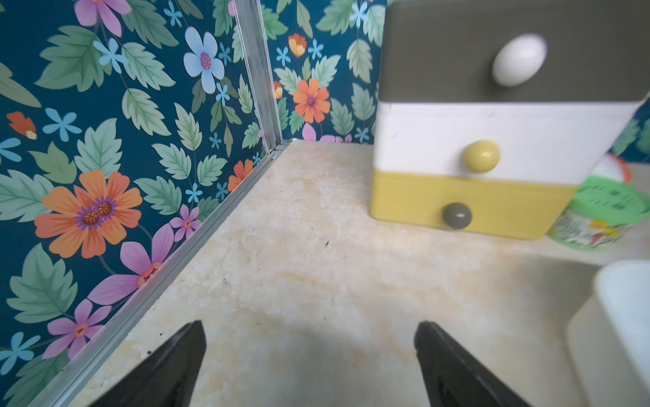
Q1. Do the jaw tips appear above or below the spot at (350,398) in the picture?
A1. above

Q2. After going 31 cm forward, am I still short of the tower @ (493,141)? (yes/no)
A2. no

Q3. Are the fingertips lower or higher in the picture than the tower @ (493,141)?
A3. lower

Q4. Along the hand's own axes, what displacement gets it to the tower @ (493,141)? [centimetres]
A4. 16.0 cm to the right, 4.2 cm up, 14.5 cm forward

